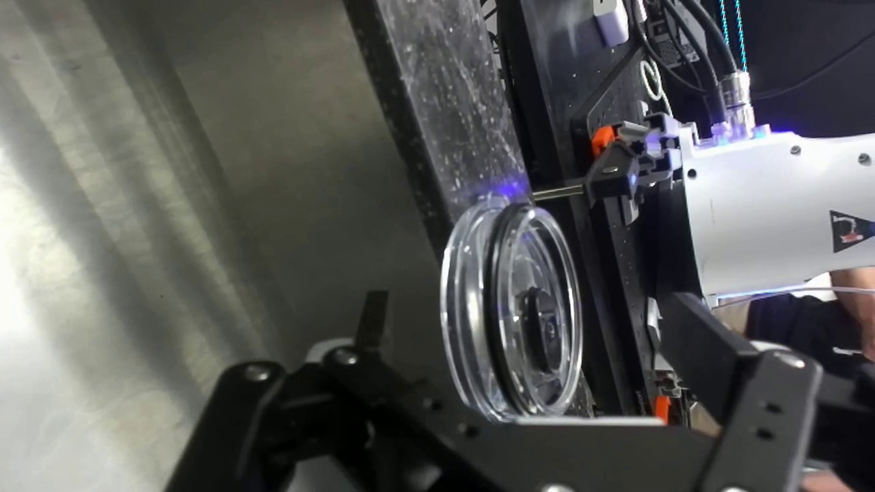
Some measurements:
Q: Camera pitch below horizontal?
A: 32 degrees
